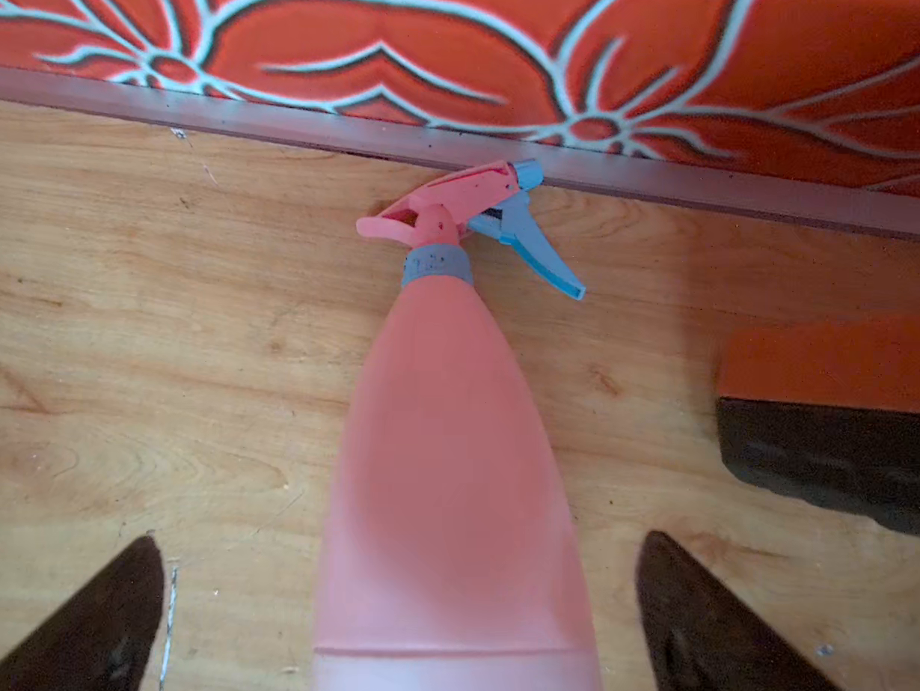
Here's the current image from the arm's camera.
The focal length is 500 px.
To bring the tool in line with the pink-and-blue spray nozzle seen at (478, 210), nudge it right.
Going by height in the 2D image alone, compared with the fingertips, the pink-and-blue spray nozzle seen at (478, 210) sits higher.
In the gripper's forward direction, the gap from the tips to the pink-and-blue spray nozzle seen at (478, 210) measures 15.7 centimetres.
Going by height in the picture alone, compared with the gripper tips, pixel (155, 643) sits lower.
